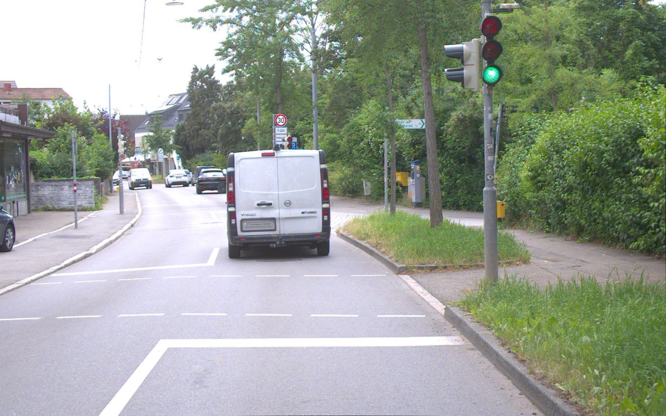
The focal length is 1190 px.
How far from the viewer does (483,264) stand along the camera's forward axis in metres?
17.6

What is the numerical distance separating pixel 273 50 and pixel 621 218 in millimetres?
35645

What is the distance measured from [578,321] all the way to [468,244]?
8.08 metres

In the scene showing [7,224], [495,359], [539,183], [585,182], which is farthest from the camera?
[539,183]

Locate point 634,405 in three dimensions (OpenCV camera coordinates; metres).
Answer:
(1.72, 1.14, 6.74)

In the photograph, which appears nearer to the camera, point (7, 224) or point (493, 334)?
point (493, 334)

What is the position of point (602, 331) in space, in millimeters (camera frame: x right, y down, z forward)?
(2078, 971, 9079)

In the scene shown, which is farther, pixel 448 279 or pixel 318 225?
pixel 318 225

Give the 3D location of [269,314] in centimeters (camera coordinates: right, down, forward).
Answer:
(-67, 119, 1294)

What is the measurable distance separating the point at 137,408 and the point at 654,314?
3597 mm

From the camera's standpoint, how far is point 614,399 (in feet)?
22.7

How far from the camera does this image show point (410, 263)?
57.9 feet

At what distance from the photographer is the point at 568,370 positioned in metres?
7.91

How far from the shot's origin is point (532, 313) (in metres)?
10.6

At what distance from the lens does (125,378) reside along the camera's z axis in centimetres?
895

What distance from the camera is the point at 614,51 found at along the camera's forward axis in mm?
45034

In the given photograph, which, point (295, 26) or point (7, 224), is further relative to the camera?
point (295, 26)

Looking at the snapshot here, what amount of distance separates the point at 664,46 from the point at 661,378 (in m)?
40.1

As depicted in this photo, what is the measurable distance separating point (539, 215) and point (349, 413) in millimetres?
21065

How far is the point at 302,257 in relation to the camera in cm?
2144

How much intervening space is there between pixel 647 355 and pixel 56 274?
13901mm

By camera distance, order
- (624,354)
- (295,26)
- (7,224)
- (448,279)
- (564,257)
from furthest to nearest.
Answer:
(295,26) → (7,224) → (564,257) → (448,279) → (624,354)

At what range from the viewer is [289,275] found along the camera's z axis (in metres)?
17.4
